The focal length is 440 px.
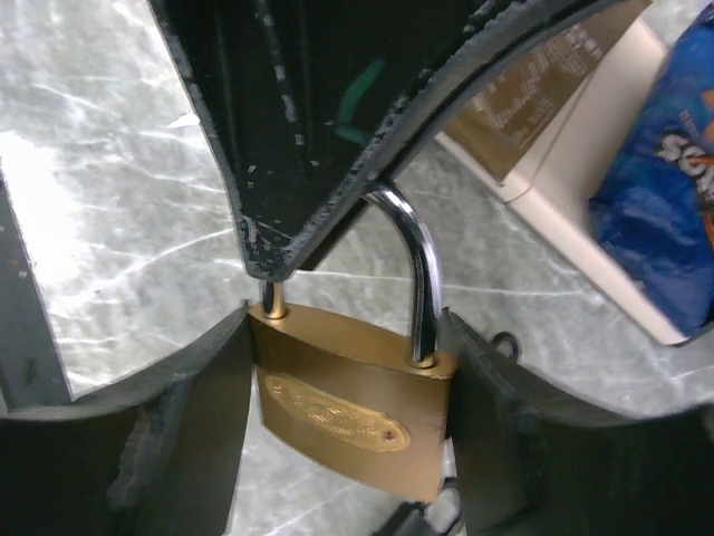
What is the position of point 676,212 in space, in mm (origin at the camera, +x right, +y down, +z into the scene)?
(271, -46, 378)

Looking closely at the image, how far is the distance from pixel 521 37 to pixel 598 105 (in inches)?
15.92

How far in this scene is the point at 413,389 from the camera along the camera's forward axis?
0.115 meters

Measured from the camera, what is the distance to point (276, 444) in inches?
12.04

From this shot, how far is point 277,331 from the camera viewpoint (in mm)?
128

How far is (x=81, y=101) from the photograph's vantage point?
28.0cm

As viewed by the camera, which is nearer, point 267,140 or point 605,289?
point 267,140

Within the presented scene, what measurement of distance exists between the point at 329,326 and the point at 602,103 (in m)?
0.402

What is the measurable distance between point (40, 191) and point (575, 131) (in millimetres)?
418

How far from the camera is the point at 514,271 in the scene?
1.284ft

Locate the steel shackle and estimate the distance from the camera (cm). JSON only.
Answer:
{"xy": [423, 269], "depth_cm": 10.6}

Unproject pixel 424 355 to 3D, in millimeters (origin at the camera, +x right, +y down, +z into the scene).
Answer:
(15, 23, 112)

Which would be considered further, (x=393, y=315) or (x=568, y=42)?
(x=568, y=42)

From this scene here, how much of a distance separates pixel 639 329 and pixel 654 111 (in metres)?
0.211

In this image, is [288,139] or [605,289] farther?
[605,289]

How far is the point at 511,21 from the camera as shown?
0.063 m

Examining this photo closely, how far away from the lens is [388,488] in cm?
13.7

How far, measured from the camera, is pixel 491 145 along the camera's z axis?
34.4 centimetres
